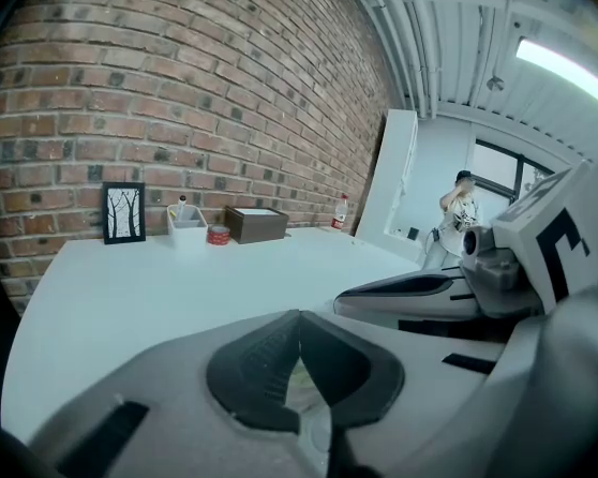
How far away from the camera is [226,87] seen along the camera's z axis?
34.6 centimetres

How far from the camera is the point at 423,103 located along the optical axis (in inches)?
53.69

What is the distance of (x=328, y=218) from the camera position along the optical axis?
109.3 centimetres

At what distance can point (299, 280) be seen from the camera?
0.391 metres

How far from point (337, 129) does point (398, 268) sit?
0.805 metres

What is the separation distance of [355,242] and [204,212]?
0.726m

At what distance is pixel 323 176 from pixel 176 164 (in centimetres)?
71.9

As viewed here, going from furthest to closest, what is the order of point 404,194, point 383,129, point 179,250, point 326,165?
point 404,194
point 383,129
point 326,165
point 179,250

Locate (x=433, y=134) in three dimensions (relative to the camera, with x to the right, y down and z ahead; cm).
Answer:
(195.7, -149.2, 167.0)

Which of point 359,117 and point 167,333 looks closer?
point 167,333

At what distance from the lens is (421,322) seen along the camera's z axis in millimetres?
68

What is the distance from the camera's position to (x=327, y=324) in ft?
0.291

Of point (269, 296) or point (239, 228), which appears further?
point (239, 228)

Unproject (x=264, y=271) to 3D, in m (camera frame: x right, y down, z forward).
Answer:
(-0.085, 0.080, 0.386)

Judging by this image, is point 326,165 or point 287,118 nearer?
point 287,118

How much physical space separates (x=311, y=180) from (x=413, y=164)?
67.01 inches

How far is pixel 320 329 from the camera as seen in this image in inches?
3.40

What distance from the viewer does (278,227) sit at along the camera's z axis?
58.1 centimetres

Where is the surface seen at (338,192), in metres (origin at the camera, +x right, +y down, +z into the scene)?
(0.268, -0.318, 1.062)

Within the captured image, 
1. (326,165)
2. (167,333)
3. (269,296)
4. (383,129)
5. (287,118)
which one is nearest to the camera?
(167,333)

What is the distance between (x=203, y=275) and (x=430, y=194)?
8.627ft

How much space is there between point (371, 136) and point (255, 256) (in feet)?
4.518

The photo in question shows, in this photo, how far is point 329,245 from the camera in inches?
27.06
